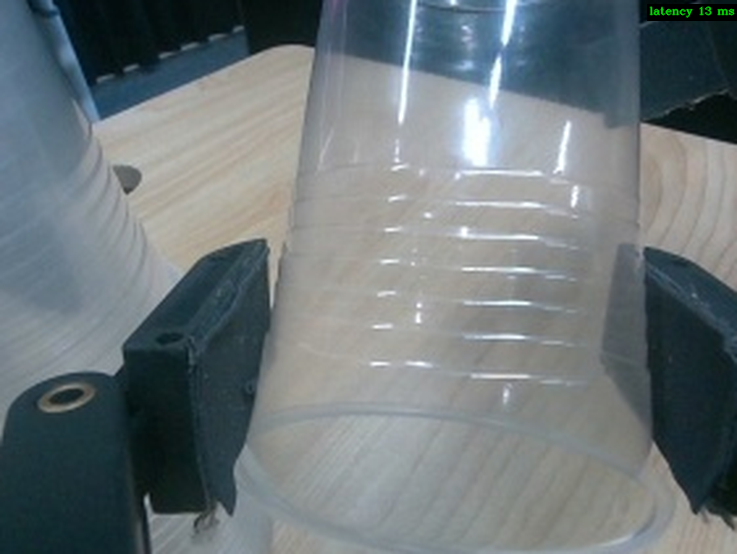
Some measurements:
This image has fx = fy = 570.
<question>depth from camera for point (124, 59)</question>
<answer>214.2 cm.</answer>
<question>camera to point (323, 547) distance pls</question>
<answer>17.7 cm.</answer>
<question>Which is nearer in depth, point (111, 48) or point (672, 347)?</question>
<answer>Point (672, 347).</answer>
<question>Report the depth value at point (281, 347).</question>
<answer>9.3 cm.</answer>
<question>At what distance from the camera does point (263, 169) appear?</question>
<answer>35.8 cm.</answer>
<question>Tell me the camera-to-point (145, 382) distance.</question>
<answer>7.2 cm.</answer>
